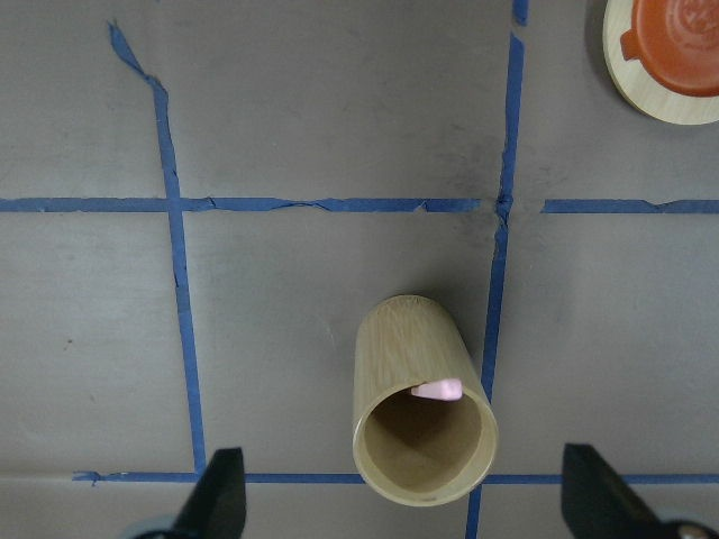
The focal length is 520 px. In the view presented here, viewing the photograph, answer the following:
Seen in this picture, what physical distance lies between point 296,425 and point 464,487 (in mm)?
176

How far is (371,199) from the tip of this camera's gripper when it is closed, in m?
0.236

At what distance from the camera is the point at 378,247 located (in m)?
0.380

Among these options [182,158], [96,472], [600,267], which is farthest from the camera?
[96,472]

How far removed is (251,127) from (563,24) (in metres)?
0.216

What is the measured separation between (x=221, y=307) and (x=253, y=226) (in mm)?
69

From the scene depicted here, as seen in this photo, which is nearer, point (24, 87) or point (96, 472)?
point (24, 87)

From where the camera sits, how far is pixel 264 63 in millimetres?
342

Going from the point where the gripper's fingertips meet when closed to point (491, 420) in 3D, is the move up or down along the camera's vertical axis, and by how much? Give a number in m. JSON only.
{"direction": "down", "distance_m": 0.023}

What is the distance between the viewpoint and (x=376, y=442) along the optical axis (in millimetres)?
315

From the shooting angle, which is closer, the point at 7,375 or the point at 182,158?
the point at 182,158

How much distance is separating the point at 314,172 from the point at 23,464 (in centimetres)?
35.9

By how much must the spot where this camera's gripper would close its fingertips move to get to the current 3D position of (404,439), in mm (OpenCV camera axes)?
(15, 55, 185)

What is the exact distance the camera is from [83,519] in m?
0.460

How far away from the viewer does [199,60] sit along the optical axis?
0.341 meters

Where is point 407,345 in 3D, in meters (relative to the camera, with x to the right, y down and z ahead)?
(0.025, 0.048, 0.312)

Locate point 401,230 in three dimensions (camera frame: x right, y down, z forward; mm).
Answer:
(26, -26, 377)

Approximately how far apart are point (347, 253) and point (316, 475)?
0.201 metres

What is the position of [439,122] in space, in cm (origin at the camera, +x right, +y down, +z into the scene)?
(5.0, -9.7, 35.3)

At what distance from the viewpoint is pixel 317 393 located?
41.9cm

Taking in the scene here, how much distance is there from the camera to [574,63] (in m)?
0.342

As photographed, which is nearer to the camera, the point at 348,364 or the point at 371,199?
the point at 371,199

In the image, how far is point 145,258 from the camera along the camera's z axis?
0.384m

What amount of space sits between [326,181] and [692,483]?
0.404 metres

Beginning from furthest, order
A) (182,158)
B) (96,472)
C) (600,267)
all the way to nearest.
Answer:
1. (96,472)
2. (600,267)
3. (182,158)

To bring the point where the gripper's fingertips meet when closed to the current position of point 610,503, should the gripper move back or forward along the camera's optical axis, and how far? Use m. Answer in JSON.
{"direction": "back", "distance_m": 0.043}

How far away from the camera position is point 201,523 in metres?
0.109
